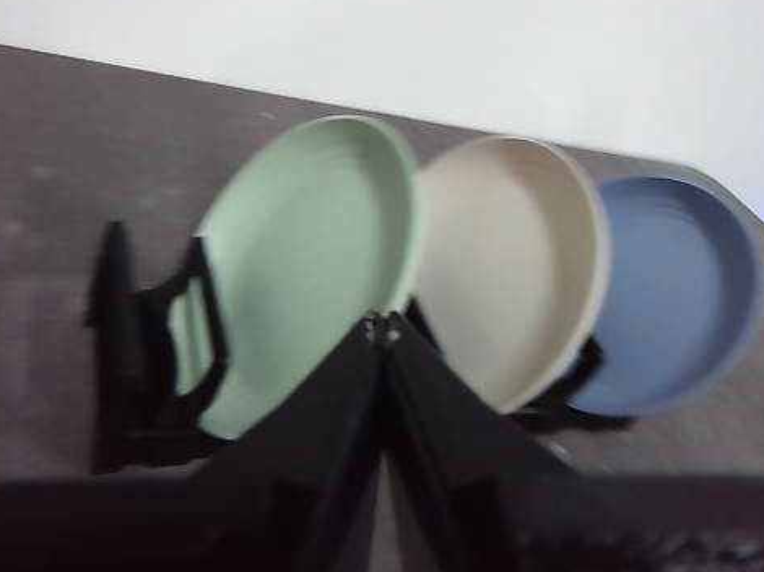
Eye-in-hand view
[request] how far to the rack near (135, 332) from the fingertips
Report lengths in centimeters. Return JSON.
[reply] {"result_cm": 28.2}
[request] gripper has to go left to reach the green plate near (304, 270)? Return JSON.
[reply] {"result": true}
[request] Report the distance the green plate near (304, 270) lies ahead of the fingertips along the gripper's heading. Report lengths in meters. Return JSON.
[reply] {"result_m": 0.292}
